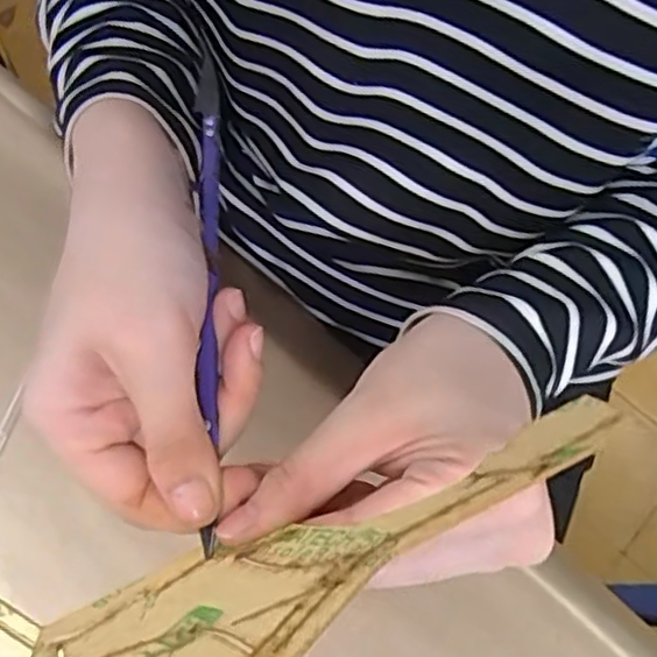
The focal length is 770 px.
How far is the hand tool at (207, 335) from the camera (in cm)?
26.9
